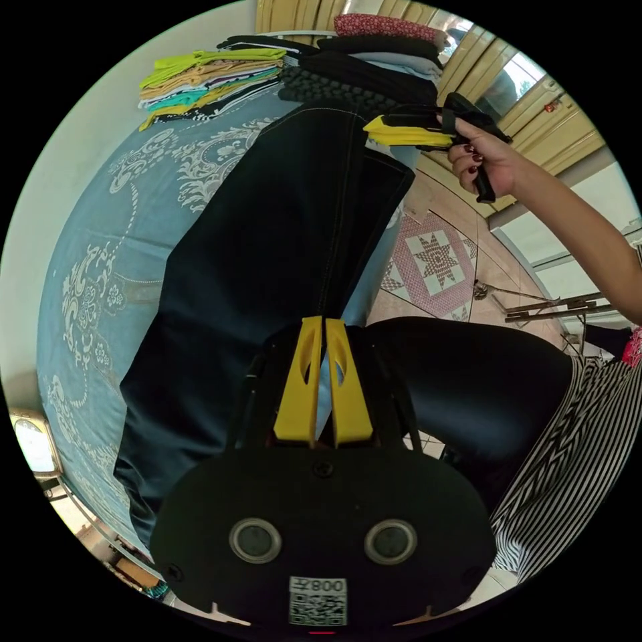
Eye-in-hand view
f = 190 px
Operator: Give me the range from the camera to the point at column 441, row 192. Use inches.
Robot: 44.1 in.
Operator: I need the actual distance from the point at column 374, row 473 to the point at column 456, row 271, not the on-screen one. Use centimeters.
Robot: 147.6 cm.
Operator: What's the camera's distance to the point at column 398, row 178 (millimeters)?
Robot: 306 mm.
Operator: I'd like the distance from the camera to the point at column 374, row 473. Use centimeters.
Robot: 4.6 cm.
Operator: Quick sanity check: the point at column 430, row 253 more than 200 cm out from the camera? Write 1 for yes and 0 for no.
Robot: 0
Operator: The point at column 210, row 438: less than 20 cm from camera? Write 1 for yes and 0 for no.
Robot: 0
